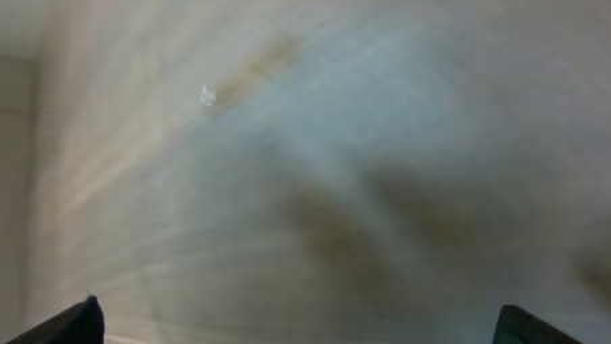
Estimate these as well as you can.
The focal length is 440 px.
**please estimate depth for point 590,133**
It's roughly 10.9 cm from the lens.

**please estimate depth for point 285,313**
It's roughly 19.8 cm from the lens.

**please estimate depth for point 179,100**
It's roughly 31.6 cm from the lens.

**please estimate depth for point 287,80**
It's roughly 21.2 cm from the lens.

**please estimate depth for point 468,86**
It's roughly 13.6 cm from the lens.

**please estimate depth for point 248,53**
It's roughly 24.5 cm from the lens.

